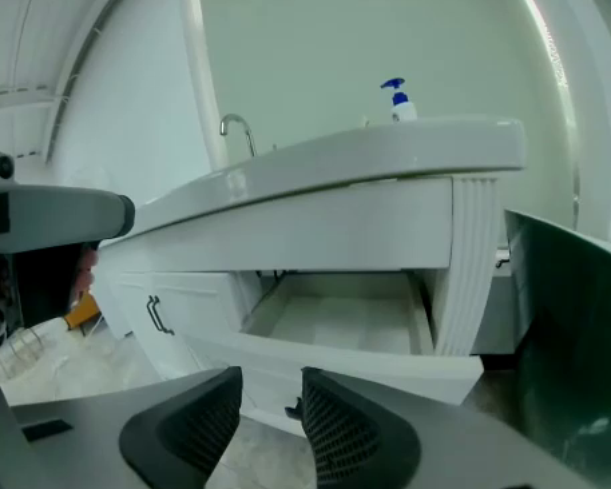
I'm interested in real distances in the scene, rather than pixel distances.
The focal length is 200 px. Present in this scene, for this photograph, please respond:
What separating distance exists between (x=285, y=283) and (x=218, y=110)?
0.97m

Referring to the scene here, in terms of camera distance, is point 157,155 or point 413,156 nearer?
point 413,156

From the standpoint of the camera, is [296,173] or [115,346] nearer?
[296,173]

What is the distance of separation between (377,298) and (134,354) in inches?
64.73

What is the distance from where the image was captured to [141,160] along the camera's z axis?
3.072 feet

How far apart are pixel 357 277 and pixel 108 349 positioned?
6.388 feet

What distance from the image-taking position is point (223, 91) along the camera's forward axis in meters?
0.83

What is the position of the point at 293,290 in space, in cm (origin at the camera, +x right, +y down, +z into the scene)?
(-2.4, 9.8, 41.9)

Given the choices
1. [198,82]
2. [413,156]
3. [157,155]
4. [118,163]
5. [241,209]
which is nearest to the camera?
[413,156]

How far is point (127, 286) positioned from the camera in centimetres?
45.4

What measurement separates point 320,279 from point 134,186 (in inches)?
54.84

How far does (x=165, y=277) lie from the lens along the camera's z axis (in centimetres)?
34.8

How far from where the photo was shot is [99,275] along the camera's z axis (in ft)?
3.60

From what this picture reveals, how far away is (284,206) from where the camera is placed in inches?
8.70

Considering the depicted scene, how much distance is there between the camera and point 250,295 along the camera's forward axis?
0.34 m

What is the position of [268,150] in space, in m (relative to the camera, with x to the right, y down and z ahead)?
(-0.160, -0.431, 0.864)

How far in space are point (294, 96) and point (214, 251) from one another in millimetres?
811

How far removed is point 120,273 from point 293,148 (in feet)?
2.04

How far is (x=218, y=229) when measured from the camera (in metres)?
0.26

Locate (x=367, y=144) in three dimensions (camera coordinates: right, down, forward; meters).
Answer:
(0.056, -0.088, 0.171)

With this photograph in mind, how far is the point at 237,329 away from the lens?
32.4 centimetres

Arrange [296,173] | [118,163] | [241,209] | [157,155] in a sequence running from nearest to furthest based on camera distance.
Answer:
[296,173] → [241,209] → [157,155] → [118,163]

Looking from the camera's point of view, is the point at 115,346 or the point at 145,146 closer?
the point at 145,146
